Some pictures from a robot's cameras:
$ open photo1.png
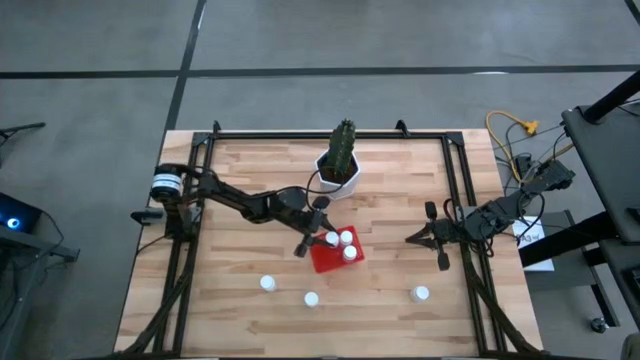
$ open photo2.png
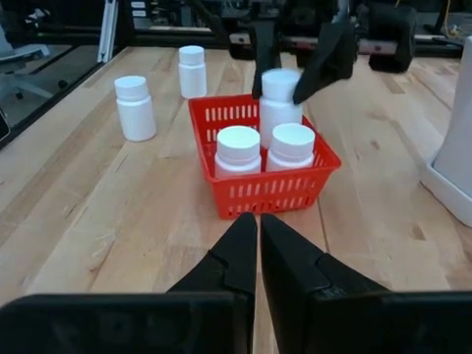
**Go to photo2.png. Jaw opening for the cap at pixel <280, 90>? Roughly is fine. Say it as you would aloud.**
Three centimetres

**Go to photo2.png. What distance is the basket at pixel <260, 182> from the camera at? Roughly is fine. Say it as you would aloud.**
Twenty-six centimetres

